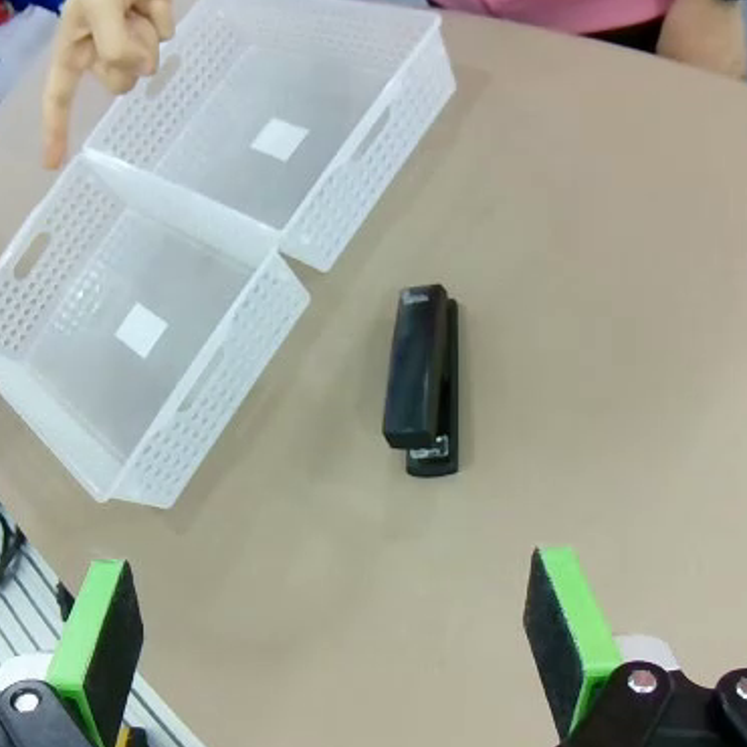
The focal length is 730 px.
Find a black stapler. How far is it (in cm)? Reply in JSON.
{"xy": [422, 404], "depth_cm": 41.2}
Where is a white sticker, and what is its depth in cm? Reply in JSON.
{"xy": [277, 138], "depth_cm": 63.4}
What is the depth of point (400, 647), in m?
0.415
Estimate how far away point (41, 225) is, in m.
0.648
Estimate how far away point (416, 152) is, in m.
0.558
